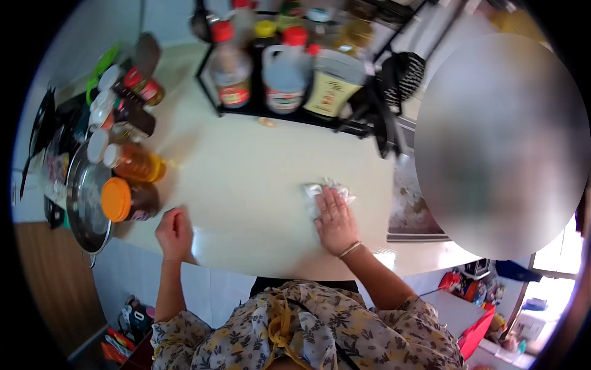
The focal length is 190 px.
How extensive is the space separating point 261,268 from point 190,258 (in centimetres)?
18.1

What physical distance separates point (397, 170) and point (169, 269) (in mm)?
791

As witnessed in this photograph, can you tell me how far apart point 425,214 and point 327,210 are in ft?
1.847

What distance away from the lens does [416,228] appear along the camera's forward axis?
671 mm

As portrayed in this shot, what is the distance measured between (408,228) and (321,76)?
2.176 feet

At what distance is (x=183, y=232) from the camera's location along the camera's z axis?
14.02 inches

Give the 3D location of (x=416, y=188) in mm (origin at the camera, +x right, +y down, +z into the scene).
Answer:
(477, -7, 677)

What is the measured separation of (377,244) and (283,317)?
34.3 cm

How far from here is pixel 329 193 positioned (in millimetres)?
415

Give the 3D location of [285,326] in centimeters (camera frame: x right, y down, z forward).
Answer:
(-1.8, 16.7, 18.9)

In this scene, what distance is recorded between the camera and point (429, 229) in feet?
2.254

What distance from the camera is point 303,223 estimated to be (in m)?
0.415

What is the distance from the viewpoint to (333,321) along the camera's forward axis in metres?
0.199

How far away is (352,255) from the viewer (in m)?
0.374

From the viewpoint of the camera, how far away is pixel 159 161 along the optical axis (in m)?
0.355

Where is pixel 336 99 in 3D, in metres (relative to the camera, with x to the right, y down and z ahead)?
(0.064, -0.162, 0.304)

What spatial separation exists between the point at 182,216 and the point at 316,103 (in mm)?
376

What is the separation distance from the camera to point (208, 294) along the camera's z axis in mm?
1152
